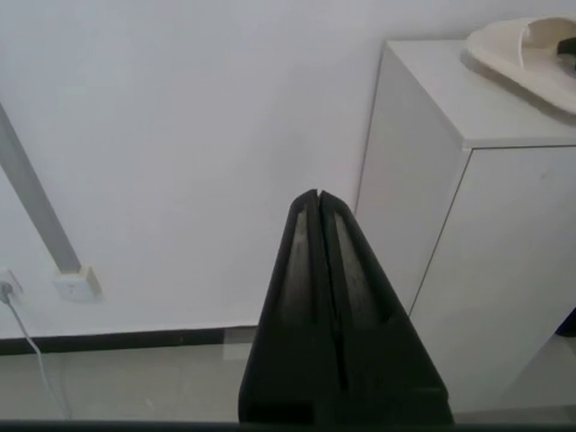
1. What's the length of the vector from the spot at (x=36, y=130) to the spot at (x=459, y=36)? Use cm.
Somewhere around 65.6 cm.
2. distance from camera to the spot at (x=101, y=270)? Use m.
The camera is 0.835 m from the spot at (x=101, y=270).
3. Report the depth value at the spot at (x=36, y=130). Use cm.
61.6 cm, roughly.
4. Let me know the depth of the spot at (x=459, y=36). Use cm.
Depth: 56.6 cm.
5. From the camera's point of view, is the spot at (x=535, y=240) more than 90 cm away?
No
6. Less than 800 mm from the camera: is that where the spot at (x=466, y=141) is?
Yes
